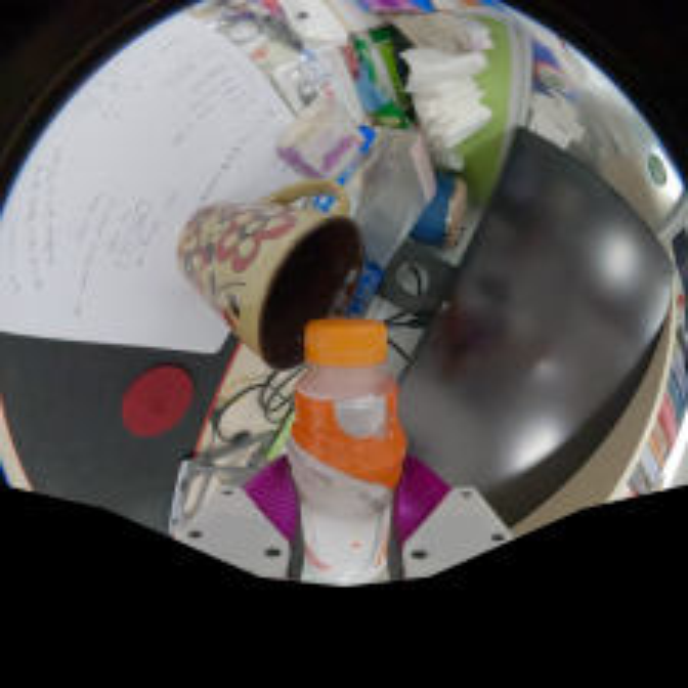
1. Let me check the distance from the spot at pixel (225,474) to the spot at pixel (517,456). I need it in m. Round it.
~0.45 meters
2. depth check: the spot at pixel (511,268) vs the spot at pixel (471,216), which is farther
The spot at pixel (471,216)
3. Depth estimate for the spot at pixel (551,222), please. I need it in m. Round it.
~0.22 meters
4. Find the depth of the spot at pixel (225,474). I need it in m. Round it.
~0.38 meters
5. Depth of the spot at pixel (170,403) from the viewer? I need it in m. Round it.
~0.22 meters
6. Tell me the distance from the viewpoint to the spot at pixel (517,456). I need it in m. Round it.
~0.28 meters
